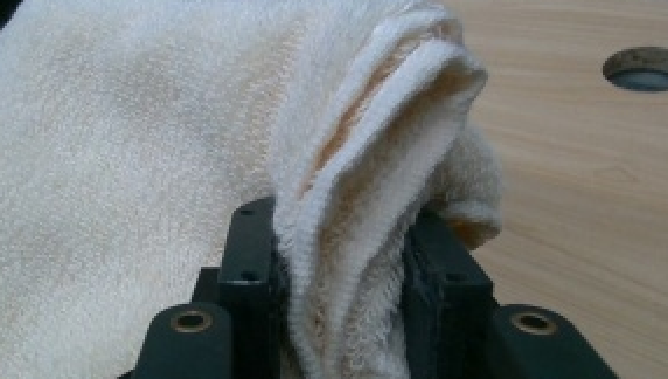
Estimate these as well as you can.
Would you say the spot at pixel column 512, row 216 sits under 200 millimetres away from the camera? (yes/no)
no
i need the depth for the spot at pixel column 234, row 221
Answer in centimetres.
8.7 centimetres
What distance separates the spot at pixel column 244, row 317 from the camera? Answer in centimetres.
7.3 centimetres
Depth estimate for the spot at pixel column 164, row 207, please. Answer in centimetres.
10.8 centimetres
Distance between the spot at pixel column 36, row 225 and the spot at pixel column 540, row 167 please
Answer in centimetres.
27.6 centimetres
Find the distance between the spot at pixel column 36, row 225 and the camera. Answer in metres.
0.118 metres
